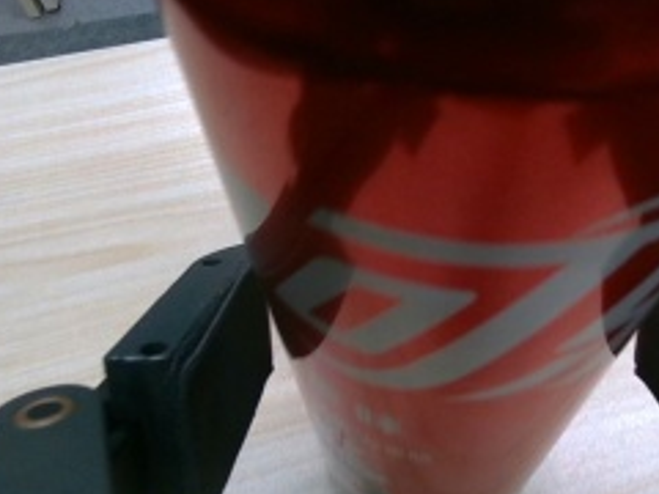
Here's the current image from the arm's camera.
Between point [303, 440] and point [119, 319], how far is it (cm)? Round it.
That's roughly 7cm.
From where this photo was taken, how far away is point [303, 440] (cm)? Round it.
Maybe 16cm.
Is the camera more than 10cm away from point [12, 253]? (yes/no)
yes
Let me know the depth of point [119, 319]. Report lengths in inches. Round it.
Approximately 7in.
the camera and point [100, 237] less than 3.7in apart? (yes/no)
no
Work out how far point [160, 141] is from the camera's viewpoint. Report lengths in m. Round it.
Point [160, 141] sits about 0.23m away.
